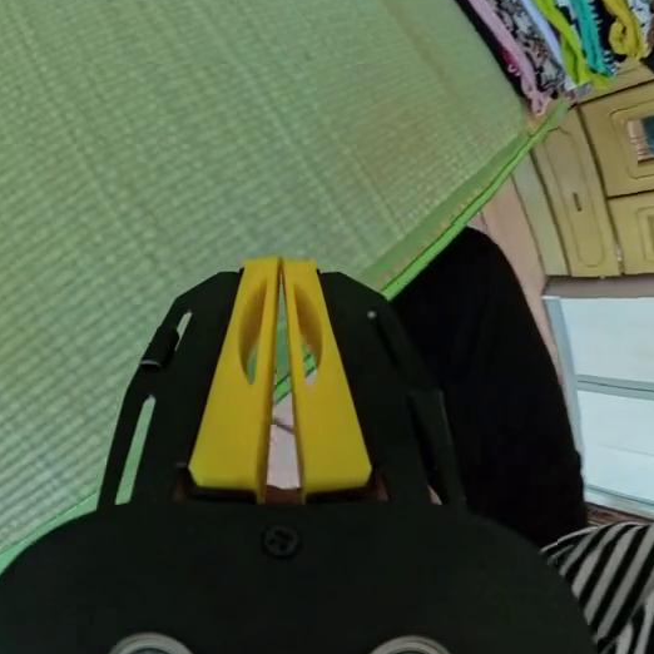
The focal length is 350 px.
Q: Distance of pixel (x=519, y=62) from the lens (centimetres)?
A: About 49.4 cm.
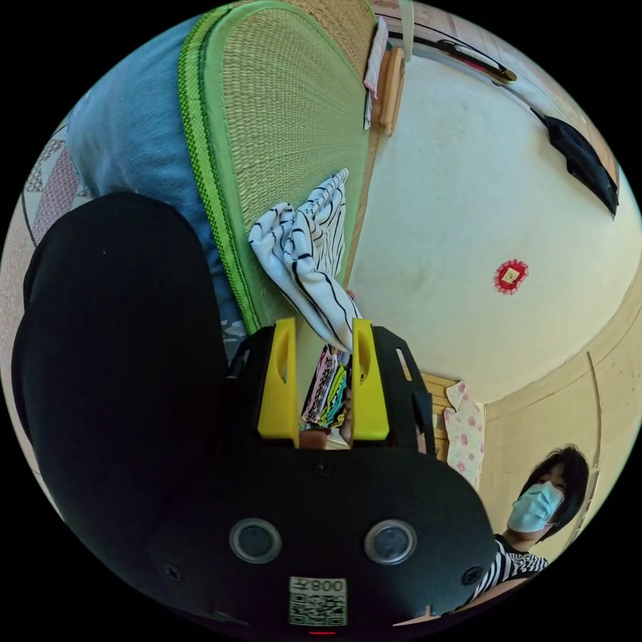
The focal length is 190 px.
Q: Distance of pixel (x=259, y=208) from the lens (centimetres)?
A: About 14.0 cm.
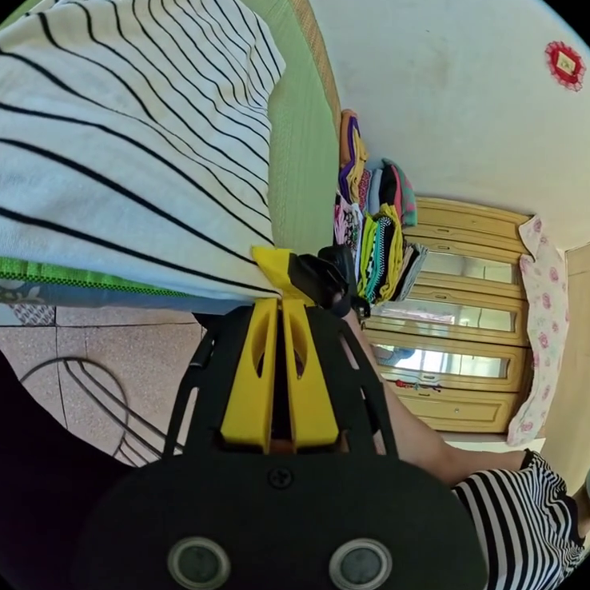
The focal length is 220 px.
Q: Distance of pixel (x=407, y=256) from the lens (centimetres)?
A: About 140.4 cm.
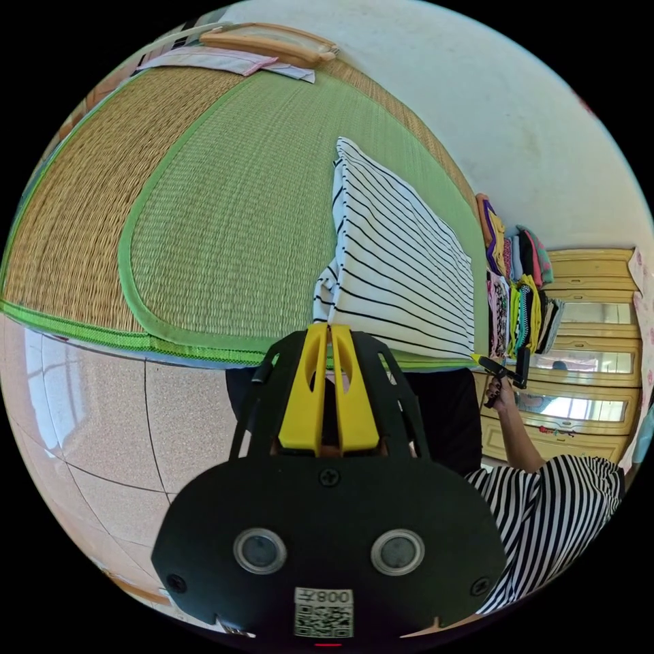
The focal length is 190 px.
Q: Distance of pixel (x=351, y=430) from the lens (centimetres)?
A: About 6.6 cm.
